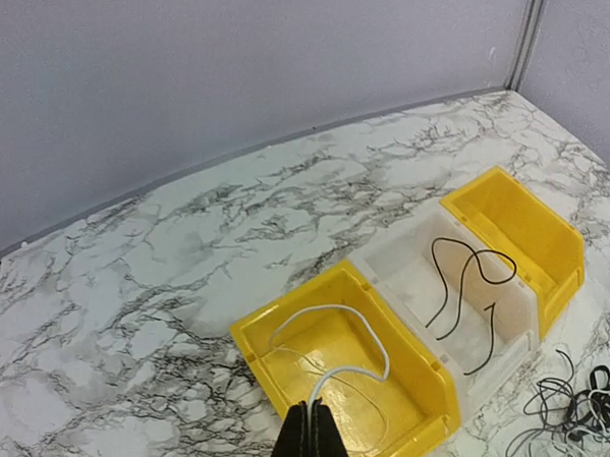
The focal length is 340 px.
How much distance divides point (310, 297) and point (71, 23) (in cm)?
42.3

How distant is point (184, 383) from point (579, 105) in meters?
0.882

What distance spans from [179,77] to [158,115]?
64mm

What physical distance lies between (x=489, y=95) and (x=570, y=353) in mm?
575

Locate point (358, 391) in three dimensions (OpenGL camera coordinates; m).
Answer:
(0.051, -0.153, -0.296)

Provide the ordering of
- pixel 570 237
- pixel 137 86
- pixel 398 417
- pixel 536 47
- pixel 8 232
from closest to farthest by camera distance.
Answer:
pixel 398 417 < pixel 570 237 < pixel 137 86 < pixel 8 232 < pixel 536 47

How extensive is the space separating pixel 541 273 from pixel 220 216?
426 millimetres

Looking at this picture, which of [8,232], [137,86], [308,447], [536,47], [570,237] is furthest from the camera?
[536,47]

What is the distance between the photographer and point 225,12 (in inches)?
15.15

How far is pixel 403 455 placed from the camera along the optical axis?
22.2 centimetres

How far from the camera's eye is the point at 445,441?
25.8cm

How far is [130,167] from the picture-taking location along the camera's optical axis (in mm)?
483

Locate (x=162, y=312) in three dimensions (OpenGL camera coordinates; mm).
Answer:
(-163, -95, -361)

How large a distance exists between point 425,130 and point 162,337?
512 millimetres

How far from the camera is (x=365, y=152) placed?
520 mm

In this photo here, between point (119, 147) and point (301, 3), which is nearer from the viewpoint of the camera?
point (301, 3)

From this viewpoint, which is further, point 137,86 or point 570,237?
point 137,86

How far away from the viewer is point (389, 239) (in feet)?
1.028

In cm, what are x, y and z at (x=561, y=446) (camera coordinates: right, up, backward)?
(26.1, -21.8, -23.1)

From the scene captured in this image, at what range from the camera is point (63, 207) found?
46.7 cm

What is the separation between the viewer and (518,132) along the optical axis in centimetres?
55.8

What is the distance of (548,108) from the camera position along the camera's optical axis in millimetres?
644

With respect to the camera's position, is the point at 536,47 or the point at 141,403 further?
the point at 536,47
